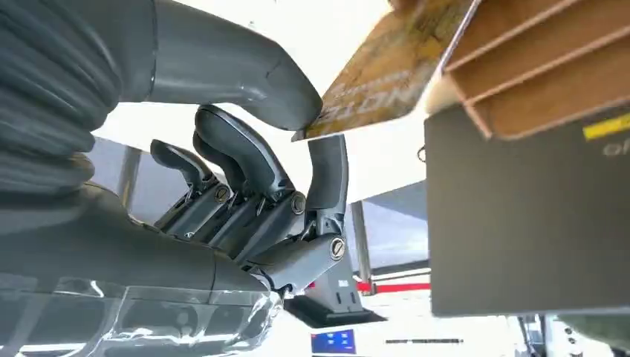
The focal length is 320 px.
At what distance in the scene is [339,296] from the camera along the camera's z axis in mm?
1413

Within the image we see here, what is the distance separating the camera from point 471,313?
0.246m

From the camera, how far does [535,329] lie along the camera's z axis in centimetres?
171.0

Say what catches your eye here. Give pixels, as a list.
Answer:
- card (394, 67)

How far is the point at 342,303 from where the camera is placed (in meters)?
1.409
